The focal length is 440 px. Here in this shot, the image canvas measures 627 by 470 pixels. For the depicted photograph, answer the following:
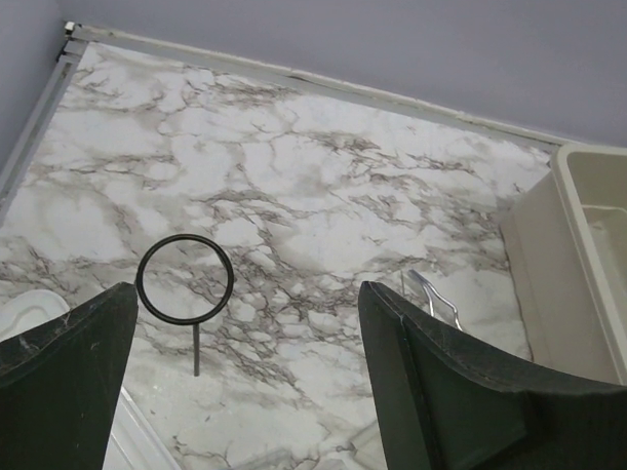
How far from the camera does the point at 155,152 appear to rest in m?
0.554

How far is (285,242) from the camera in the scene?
1.784ft

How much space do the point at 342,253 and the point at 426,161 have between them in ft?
0.667

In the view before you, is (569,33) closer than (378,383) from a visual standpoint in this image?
No

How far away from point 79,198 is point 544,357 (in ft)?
1.873

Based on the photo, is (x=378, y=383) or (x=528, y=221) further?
(x=528, y=221)

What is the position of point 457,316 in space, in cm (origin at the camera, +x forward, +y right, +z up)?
(54.4, 16.9, -9.7)

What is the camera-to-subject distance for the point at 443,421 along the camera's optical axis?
85 millimetres

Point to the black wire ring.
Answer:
(196,339)

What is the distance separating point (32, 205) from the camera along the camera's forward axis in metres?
0.486

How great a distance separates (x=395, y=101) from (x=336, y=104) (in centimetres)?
9.6

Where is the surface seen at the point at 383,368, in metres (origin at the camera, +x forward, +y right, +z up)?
(0.124, 0.019, -0.037)

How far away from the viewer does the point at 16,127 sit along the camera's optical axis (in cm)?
54.2

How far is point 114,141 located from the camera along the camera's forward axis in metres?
0.547

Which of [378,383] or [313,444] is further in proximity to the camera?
[313,444]

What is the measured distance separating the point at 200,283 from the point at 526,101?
55.3 cm

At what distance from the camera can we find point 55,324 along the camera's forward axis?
0.318 feet

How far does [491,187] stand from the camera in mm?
659
